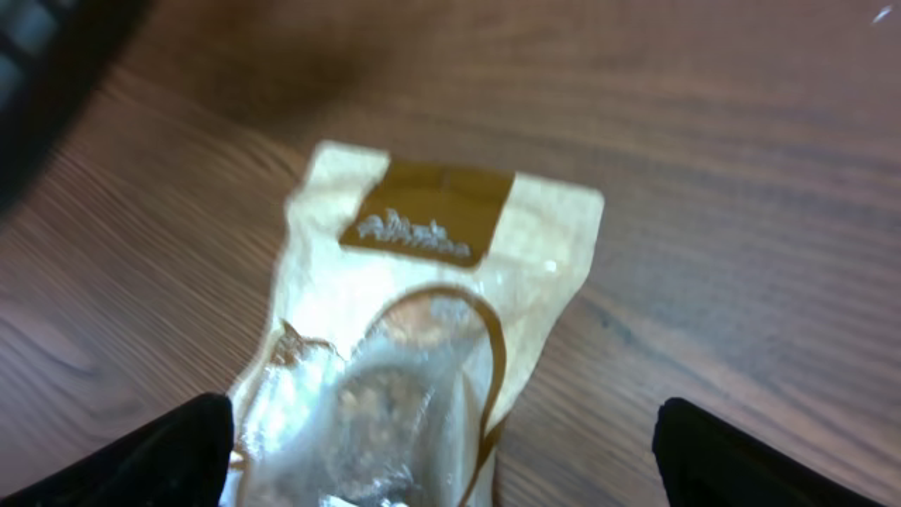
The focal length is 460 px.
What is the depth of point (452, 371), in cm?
19.2
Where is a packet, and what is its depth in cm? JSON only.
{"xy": [437, 261], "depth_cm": 20.1}
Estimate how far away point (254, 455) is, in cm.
20.4
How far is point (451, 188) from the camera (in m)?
0.229
